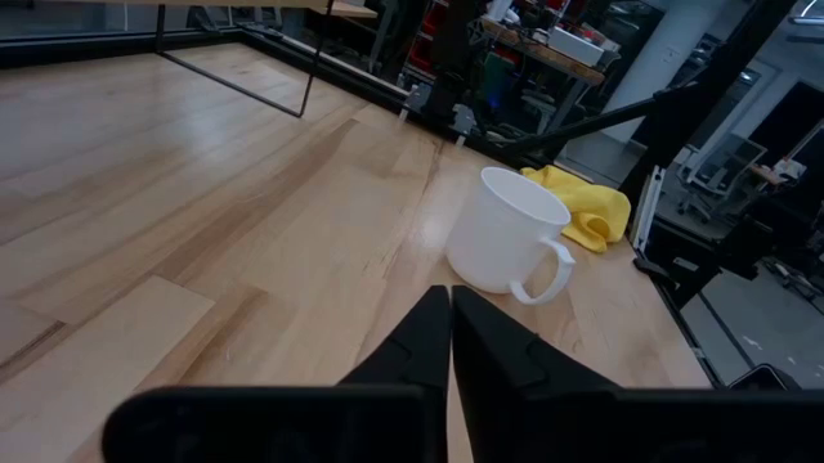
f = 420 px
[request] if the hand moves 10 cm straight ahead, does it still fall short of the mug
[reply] Yes.
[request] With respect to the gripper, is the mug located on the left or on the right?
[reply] right
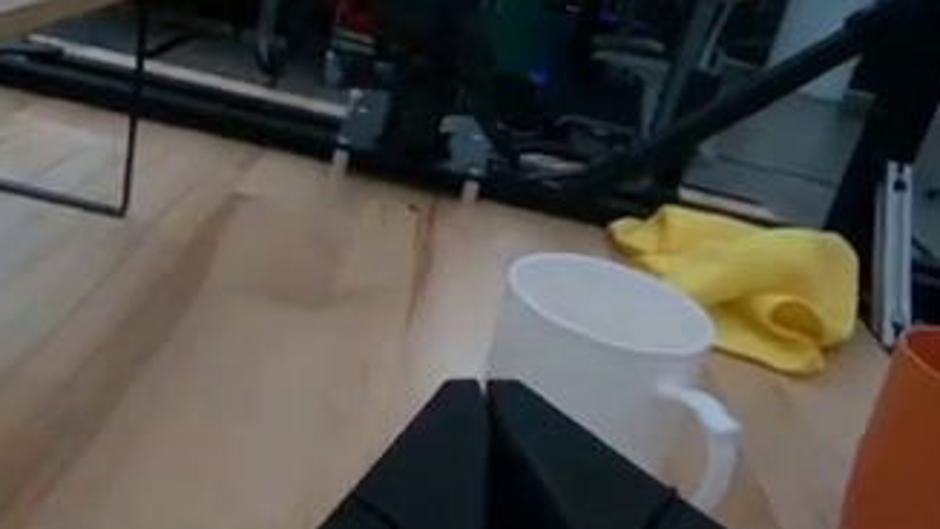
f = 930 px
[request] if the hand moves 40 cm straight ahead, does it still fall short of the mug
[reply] No.
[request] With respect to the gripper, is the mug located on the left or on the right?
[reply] right
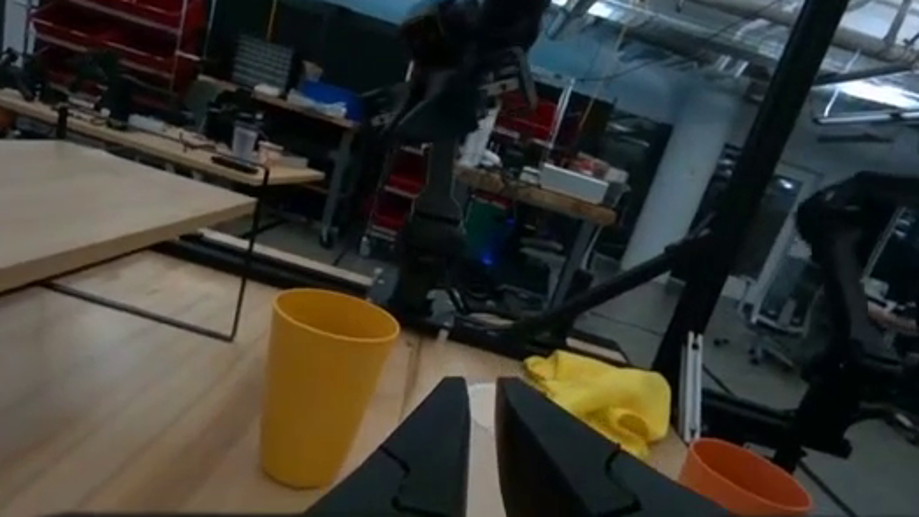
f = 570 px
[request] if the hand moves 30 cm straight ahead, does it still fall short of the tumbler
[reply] No.
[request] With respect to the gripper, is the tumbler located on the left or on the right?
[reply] left
